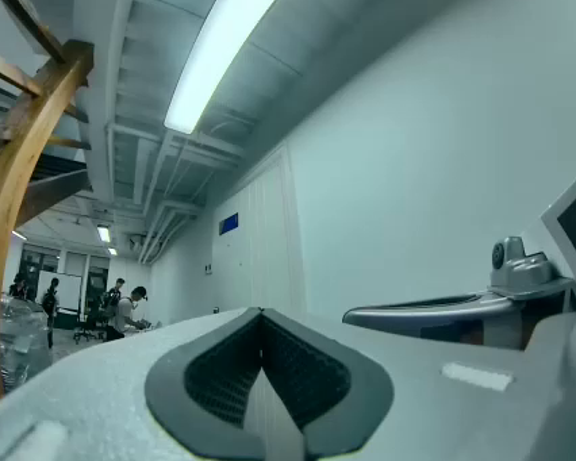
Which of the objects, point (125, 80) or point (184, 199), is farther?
point (184, 199)

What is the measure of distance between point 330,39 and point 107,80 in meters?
1.281

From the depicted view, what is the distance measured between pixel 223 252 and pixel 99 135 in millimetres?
1278

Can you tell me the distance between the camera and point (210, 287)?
1.711m

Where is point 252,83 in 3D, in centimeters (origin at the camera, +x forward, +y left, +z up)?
(109.8, 20.5, 94.6)

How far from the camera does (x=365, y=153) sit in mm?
767

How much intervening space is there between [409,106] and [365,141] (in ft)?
0.702

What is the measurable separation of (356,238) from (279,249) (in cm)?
41.6

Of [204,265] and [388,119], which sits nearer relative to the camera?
[388,119]

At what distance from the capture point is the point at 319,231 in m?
0.895

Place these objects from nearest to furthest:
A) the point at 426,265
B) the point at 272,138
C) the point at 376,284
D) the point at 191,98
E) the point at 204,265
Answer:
the point at 426,265 < the point at 376,284 < the point at 191,98 < the point at 272,138 < the point at 204,265

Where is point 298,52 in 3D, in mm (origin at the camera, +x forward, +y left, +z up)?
(946, -96, 1035)

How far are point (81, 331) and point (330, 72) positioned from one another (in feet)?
21.004

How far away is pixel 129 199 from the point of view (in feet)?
6.519

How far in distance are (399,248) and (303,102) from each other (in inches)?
37.34

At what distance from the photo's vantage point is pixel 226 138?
1.526 meters

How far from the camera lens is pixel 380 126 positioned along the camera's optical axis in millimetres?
724

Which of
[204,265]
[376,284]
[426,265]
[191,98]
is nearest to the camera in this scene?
[426,265]

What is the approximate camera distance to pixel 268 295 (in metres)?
1.053

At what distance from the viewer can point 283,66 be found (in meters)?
1.023

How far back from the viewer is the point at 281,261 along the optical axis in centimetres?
102.1

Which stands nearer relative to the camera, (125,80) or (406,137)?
(406,137)

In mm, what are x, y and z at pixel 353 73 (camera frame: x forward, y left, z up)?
(821, -344, 746)
